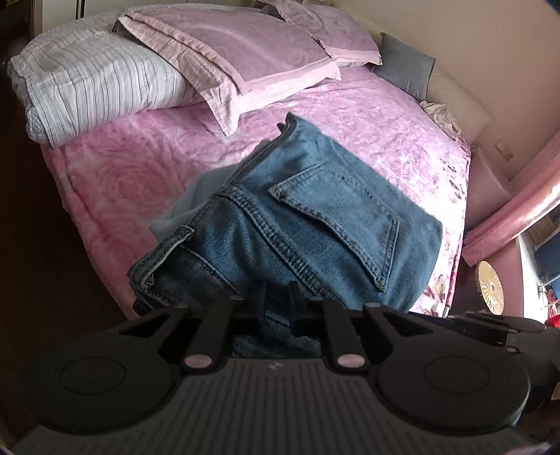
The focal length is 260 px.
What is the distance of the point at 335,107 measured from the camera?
2.797ft

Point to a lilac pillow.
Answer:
(245,53)

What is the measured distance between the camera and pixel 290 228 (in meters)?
0.173

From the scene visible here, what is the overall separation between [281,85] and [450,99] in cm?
151.2

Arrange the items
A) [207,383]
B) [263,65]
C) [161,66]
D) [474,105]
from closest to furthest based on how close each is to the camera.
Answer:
[207,383] < [161,66] < [263,65] < [474,105]

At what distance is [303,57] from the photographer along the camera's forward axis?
0.732 metres

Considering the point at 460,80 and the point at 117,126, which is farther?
the point at 460,80

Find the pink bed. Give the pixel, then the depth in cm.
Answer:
[403,133], 97.5 cm

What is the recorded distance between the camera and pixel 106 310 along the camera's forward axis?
701mm

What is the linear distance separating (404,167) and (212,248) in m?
0.820

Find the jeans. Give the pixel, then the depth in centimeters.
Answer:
(308,224), 18.1 centimeters

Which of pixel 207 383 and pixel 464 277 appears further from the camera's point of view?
pixel 464 277

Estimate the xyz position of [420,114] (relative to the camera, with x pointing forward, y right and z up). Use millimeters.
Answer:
(1264, 852, 642)

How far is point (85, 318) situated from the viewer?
657 millimetres

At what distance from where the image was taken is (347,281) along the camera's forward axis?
17.2 cm

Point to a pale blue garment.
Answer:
(191,207)

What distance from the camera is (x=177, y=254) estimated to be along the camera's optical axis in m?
0.150

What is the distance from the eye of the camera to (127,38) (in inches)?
17.02

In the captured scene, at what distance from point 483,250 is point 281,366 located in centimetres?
187.0

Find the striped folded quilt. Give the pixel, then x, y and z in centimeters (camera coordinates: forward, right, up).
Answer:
(95, 84), at (33.3, -32.4, 25.0)

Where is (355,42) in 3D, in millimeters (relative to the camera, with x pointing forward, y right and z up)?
(1039, 403, 917)

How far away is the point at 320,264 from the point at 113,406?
14.5cm
